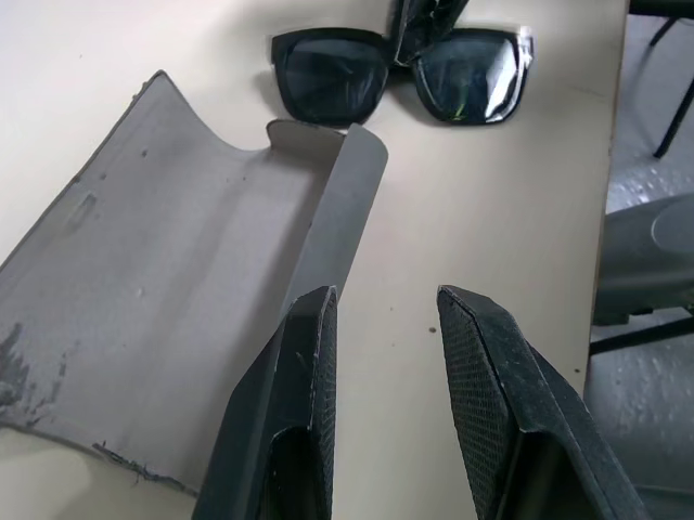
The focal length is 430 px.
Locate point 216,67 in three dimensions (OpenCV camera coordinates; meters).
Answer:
(-0.078, -0.115, 0.252)

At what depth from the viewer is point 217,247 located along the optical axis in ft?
0.63

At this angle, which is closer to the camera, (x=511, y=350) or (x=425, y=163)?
(x=511, y=350)

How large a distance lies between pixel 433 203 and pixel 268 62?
138 mm

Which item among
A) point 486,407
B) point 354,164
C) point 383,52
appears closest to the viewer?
point 486,407

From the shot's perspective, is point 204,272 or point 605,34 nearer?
point 204,272

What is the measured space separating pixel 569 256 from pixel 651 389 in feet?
2.54

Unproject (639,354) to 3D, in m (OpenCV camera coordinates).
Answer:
(0.542, 0.176, 0.787)

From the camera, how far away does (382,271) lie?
0.587 feet

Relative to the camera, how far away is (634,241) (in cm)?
36.1

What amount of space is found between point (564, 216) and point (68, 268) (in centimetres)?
21.3

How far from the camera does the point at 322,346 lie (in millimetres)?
75

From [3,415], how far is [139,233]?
0.278 feet

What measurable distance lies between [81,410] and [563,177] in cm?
22.6

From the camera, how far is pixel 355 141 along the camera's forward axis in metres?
0.17

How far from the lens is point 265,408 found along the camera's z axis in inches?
2.47

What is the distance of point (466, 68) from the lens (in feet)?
0.72

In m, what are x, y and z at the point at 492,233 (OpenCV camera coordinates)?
(0.063, -0.012, 0.185)

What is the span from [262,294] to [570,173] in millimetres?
152

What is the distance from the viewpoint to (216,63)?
254 millimetres

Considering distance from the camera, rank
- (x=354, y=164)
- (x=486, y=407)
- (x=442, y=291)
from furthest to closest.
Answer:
1. (x=354, y=164)
2. (x=442, y=291)
3. (x=486, y=407)

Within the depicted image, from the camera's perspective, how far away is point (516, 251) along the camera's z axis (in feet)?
0.59
